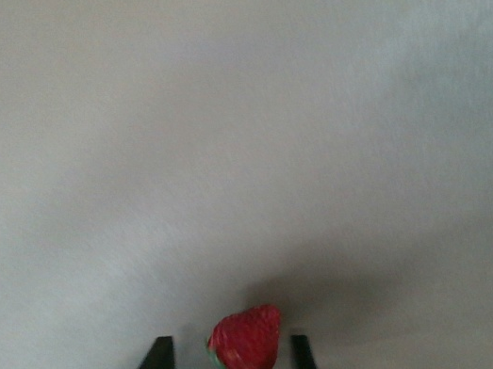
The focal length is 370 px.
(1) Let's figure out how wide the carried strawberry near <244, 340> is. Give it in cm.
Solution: 3.2 centimetres wide.
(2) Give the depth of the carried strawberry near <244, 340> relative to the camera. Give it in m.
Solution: Somewhere near 0.140 metres.
